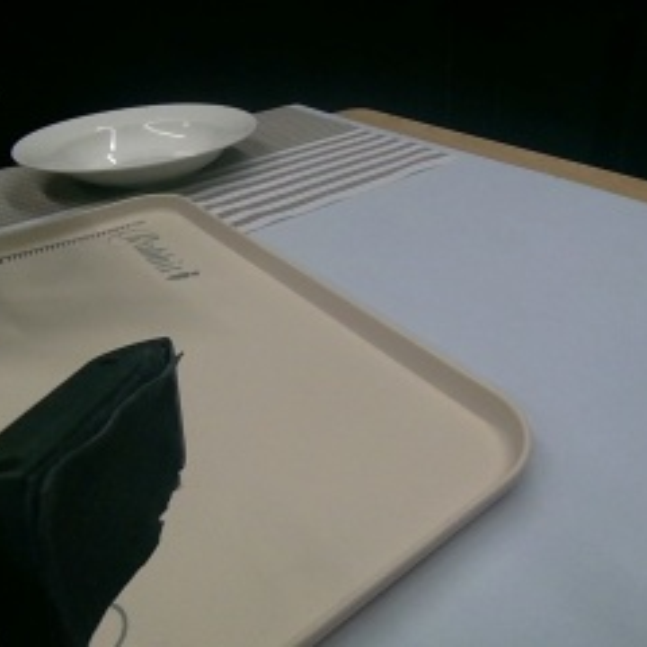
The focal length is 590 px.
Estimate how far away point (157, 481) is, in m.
0.079
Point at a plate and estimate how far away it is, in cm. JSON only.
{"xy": [138, 133], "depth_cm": 59.1}
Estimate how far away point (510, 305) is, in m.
0.341
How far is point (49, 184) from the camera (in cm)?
52.1
